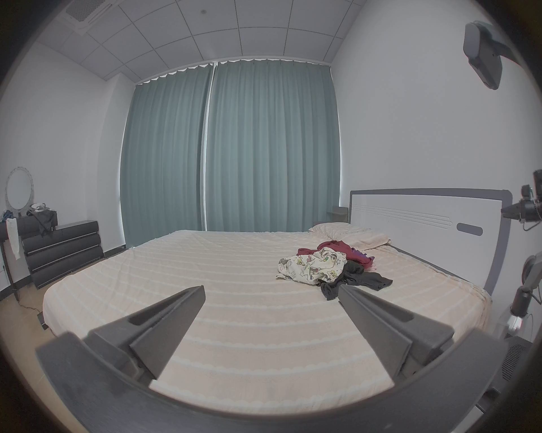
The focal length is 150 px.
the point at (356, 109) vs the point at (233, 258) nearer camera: The point at (233, 258)
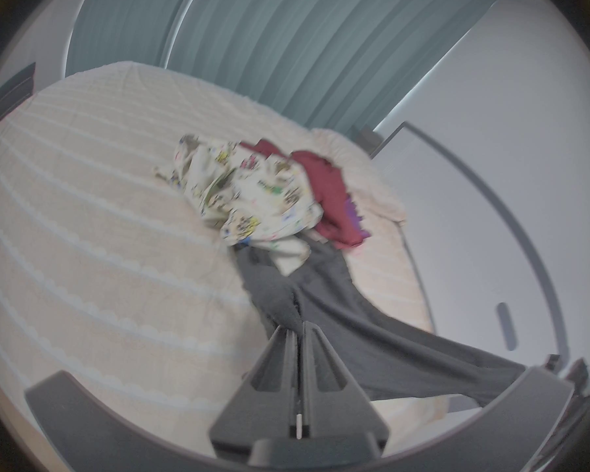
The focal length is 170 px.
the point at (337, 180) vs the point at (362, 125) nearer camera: The point at (337, 180)
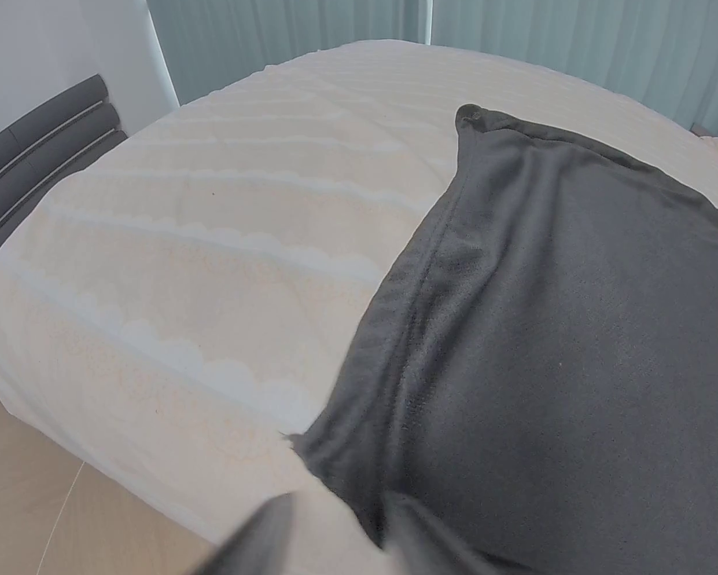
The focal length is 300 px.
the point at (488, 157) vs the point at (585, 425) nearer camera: The point at (585, 425)
